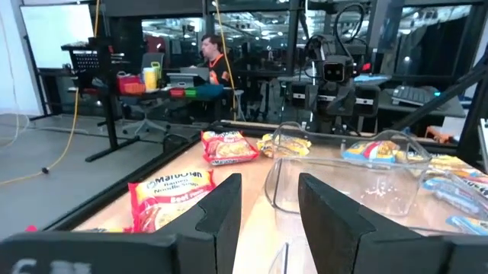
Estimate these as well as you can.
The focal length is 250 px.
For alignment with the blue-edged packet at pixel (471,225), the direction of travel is right.
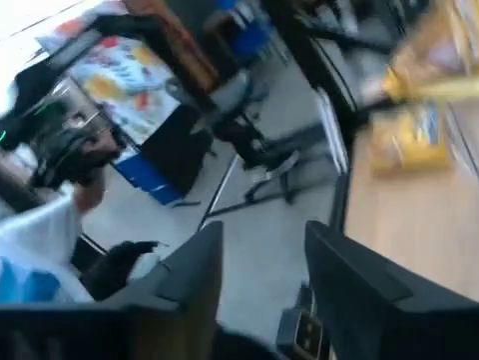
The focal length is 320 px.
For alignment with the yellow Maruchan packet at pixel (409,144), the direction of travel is right.
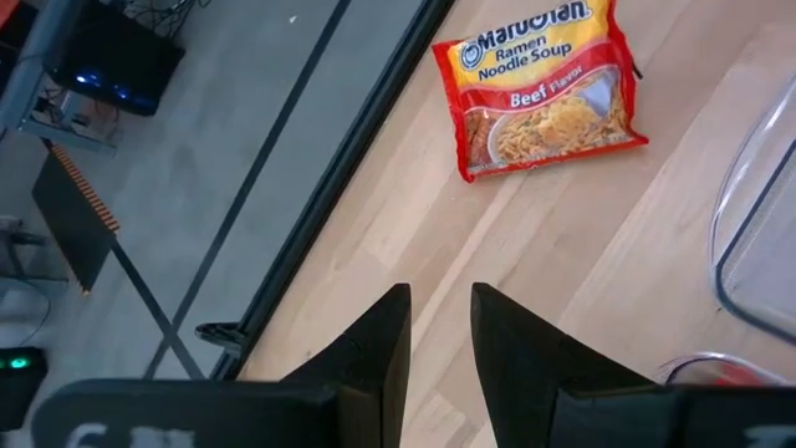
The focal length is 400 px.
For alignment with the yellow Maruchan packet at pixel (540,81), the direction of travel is right.
